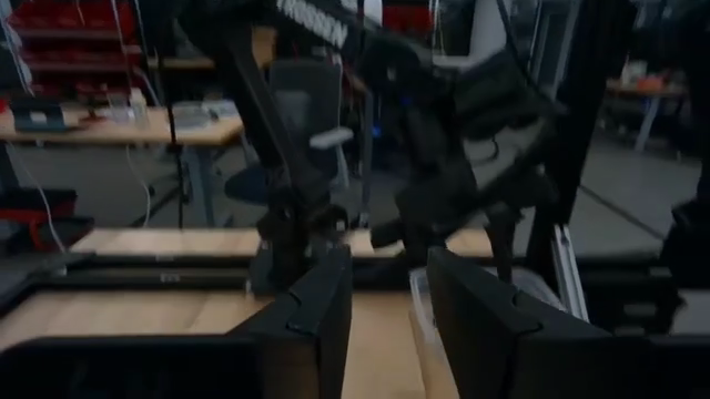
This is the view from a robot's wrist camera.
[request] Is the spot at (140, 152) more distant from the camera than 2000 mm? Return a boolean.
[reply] True
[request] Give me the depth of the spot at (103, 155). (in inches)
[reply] 142.6 in
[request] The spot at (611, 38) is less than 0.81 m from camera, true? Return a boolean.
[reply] True
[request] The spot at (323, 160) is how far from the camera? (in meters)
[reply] 1.999 m
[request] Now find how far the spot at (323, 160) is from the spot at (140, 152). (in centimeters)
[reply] 280.6 cm
